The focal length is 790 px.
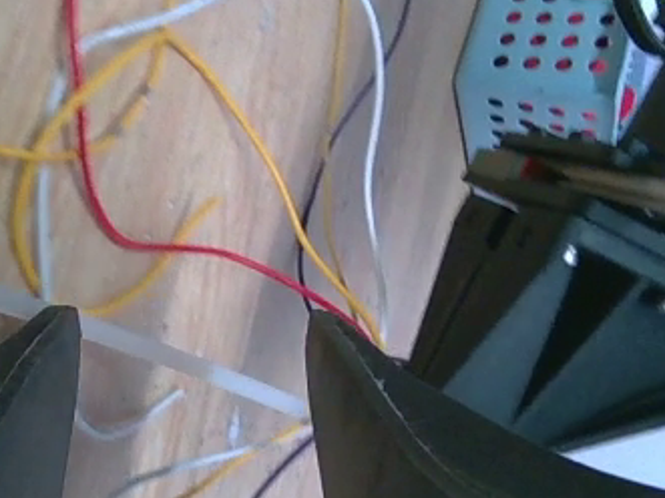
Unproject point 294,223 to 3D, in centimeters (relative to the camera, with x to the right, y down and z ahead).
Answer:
(-1.3, -0.8, 26.2)

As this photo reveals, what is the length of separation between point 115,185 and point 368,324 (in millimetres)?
216

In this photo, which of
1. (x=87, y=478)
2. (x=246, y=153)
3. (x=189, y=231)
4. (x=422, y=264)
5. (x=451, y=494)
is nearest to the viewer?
(x=451, y=494)

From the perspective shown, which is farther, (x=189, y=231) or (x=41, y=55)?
(x=189, y=231)

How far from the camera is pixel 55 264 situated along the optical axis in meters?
0.154

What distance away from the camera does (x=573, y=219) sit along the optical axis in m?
0.178

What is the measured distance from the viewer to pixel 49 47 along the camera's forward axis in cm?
14.1

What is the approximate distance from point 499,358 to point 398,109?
0.615ft

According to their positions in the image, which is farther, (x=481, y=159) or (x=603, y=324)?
(x=481, y=159)

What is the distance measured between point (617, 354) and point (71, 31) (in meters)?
0.146

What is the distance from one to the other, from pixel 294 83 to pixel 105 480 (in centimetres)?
13.0

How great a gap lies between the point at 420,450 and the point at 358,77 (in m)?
0.228

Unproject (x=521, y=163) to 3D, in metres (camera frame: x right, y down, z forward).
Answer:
(0.047, -0.022, 0.210)

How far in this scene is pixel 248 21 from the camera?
0.210 metres

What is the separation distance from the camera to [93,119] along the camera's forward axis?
6.16 inches

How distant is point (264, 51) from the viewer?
0.222 metres

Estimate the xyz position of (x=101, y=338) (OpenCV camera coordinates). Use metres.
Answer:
(-0.053, 0.020, 0.175)

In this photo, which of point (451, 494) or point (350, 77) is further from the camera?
point (350, 77)

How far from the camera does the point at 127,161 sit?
0.171m

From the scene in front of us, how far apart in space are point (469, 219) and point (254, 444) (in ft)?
0.372

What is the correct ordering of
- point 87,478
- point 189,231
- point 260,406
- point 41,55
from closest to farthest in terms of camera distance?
point 41,55, point 87,478, point 189,231, point 260,406

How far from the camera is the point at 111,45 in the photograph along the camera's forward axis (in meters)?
0.158

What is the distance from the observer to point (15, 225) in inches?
5.50
